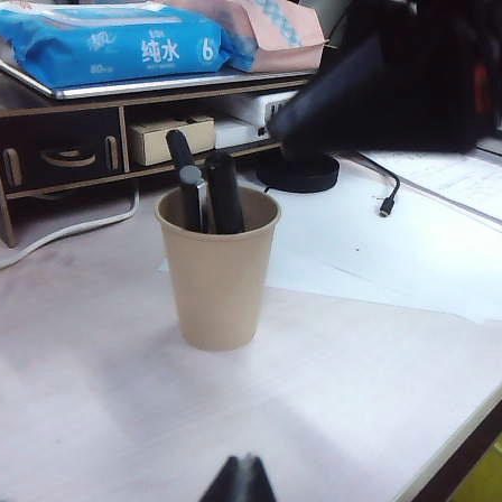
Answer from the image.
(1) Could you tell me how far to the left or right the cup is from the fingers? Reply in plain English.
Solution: Seen from the wrist camera, the cup is offset from the fingertips by 3.8 centimetres to the left.
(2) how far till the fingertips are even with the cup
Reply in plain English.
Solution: Along the tool axis, the cup sits beyond the tool tip by 19.2 centimetres.
